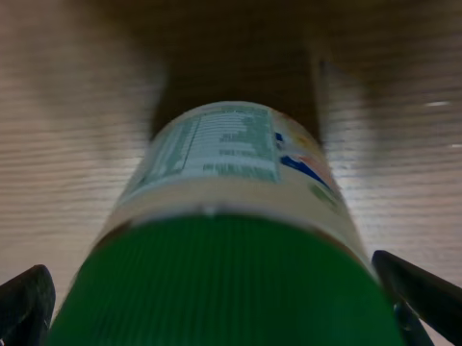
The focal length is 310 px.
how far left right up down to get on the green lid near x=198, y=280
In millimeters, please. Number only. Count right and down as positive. 0, -38
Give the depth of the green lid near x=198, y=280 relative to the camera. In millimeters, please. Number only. 45
